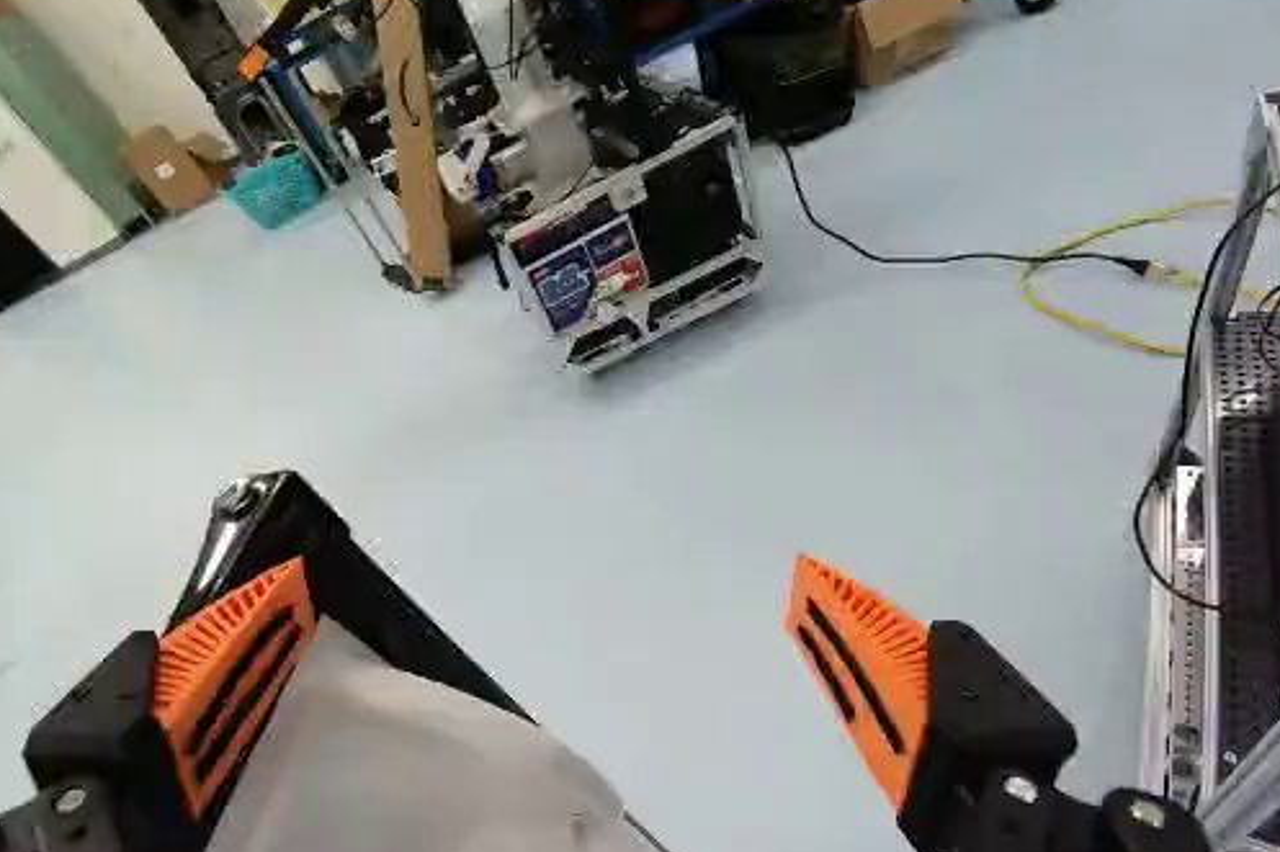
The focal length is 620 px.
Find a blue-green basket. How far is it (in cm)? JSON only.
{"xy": [276, 189], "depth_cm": 383.3}
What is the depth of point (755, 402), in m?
1.29
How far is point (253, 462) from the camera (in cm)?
194.6
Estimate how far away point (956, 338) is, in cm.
120.3
